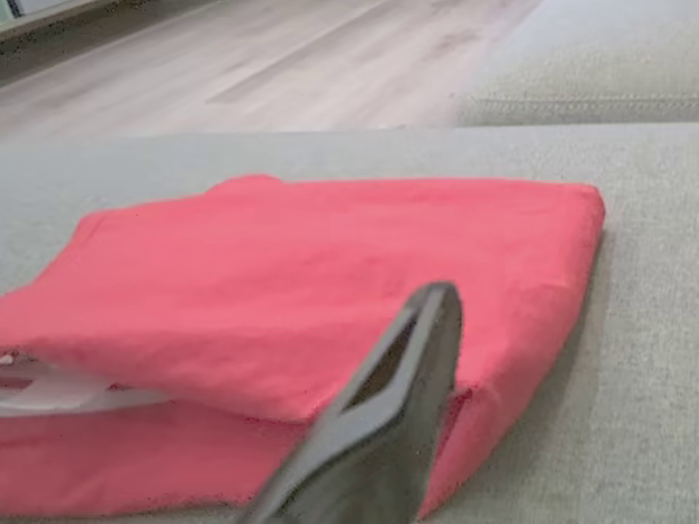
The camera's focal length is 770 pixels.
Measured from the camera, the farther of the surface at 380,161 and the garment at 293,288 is the surface at 380,161.
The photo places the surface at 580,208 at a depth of 29.5 cm.
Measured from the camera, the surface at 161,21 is 297.6 cm away.
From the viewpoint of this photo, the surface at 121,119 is 201.6 cm away.
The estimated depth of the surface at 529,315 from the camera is 23.0 cm.
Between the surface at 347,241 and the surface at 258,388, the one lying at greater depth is the surface at 347,241.
